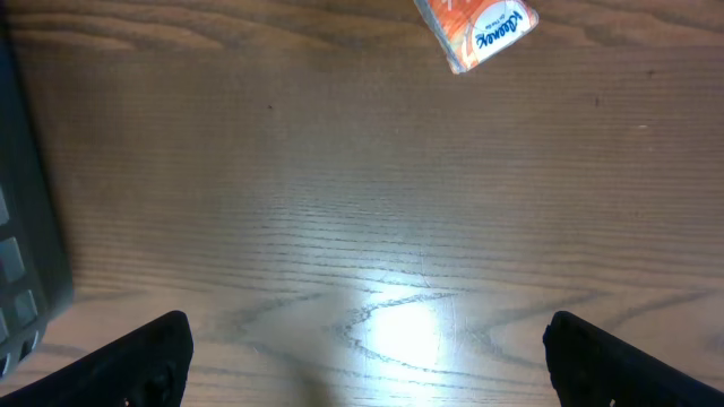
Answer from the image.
Q1. Estimate the distance that separates the surface at (584, 178) and the surface at (7, 332).
A1. 15.8 inches

Q2. how about the surface at (7, 332), is it farther than 20 inches from the camera
A2. No

Q3. So how far is the surface at (33, 206) from the surface at (265, 159)?
A3. 6.5 inches

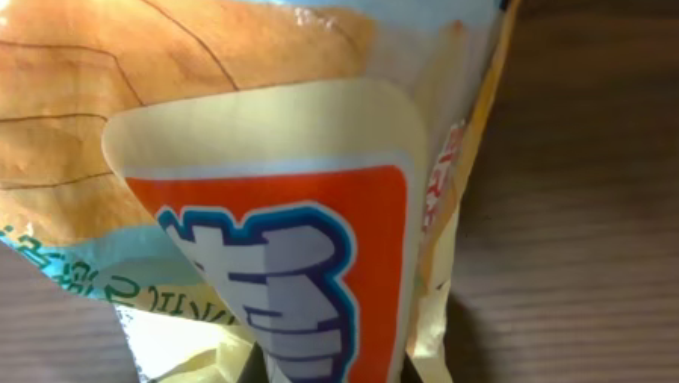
Q4. Estimate the distance that separates the surface at (505, 74) and the surface at (567, 31).
A4. 0.6 inches

Q5. how about the surface at (522, 59), is it farther than 6 inches from the camera
A5. No

Q6. So how far is the surface at (79, 309) from the surface at (522, 59)?
A6. 4.9 inches

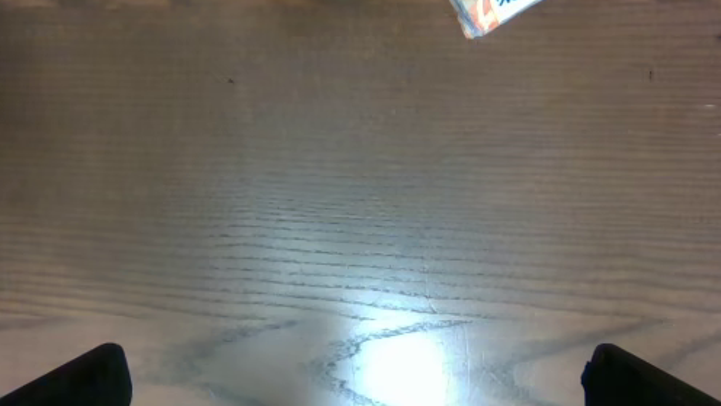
Q7. Estimate the distance that separates the surface at (186, 365) and the surface at (489, 233).
A7. 8.1 inches

Q8. how about the surface at (460, 328), is it farther than 26 inches from the camera
A8. No

Q9. So how far is the surface at (83, 58) from the surface at (45, 208)?
A9. 3.6 inches

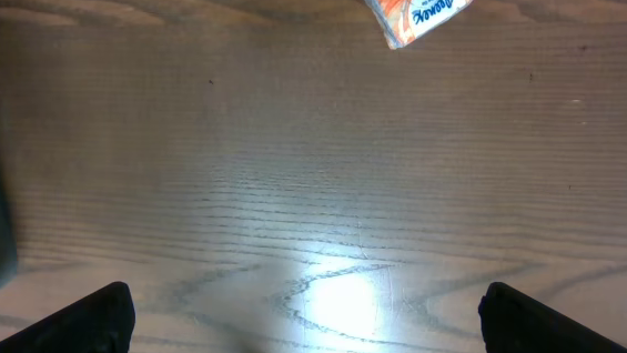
Q10. Estimate the distance that separates the surface at (26, 103) and the surface at (279, 96).
A10. 7.4 inches

Q11. how about the surface at (69, 148), is it farther than 22 inches from the camera
A11. No

Q12. So how far is the surface at (294, 302) from the surface at (69, 148)?
A12. 8.4 inches

